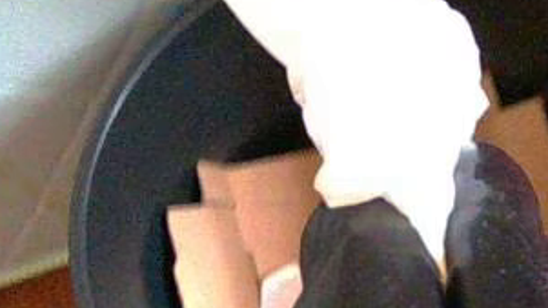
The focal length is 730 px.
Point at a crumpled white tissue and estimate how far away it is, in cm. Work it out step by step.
Pixel: (350, 53)
Endpoints: (291, 92), (451, 9)
Span in pixels = sqrt((451 - 291)**2 + (92 - 9)**2) = 180 px
Real span ~ 2.3 cm
Distance from the camera = focal length * real span / span in pixels = 730 * 2.3 / 180 = 9.3 cm
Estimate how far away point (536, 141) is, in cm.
42.3
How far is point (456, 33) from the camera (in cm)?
9.2
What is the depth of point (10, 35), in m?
0.40
